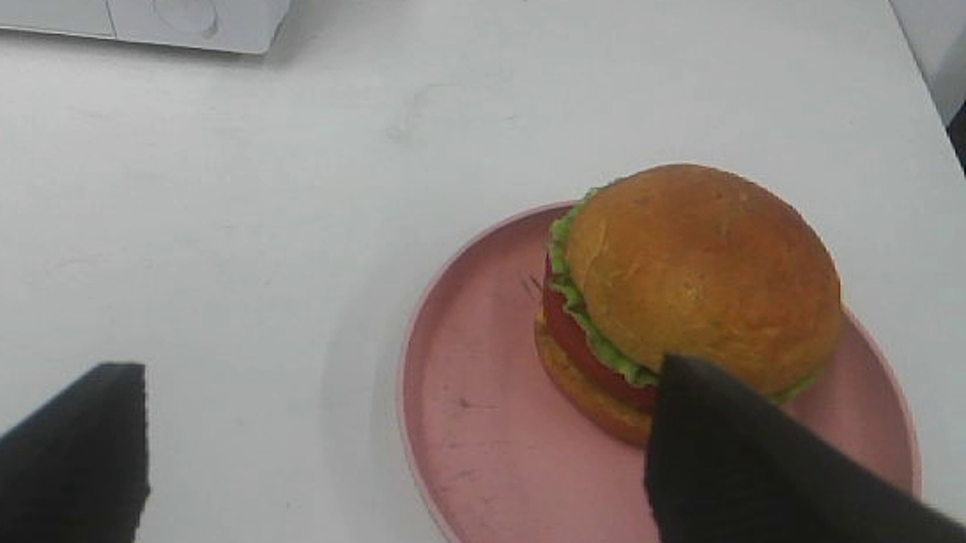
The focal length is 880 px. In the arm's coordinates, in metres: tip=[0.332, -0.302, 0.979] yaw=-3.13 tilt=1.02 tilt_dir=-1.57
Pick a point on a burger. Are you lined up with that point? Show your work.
Burger: pixel (690, 292)
Where the gripper would land if lowered straight down: below the image
Offset right in the image ≈ 0.113 m
Offset up in the image ≈ 0.121 m
Image right, in the arm's axes = (cos(yaw), sin(yaw)) = (cos(-3.13), sin(-3.13)) = (-1.000, -0.012)
Image up, in the arm's axes = (-sin(yaw), cos(yaw)) = (0.012, -1.000)
Move = offset right × image right + offset up × image up = 0.113 × (-1.000, -0.012) + 0.121 × (0.012, -1.000) = (-0.112, -0.122) m
New position = tip + move = (0.332, -0.302) + (-0.112, -0.122) = (0.220, -0.424) m
Length of the move = √((-0.112)² + (-0.122)²) = 0.166 m
Lined up (within 0.02 m)? 0.166 ≥ 0.02, so no
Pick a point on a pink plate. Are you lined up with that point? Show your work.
Pink plate: pixel (489, 458)
Where the gripper would land if lowered straight down: below the image
Offset right in the image ≈ 0.050 m
Offset up in the image ≈ 0.093 m
Image right, in the arm's axes = (cos(yaw), sin(yaw)) = (cos(-3.13), sin(-3.13)) = (-1.000, -0.012)
Image up, in the arm's axes = (-sin(yaw), cos(yaw)) = (0.012, -1.000)
Move = offset right × image right + offset up × image up = 0.050 × (-1.000, -0.012) + 0.093 × (0.012, -1.000) = (-0.049, -0.094) m
New position = tip + move = (0.332, -0.302) + (-0.049, -0.094) = (0.283, -0.396) m
Length of the move = √((-0.049)² + (-0.094)²) = 0.106 m
Lined up (within 0.02 m)? 0.106 ≥ 0.02, so no
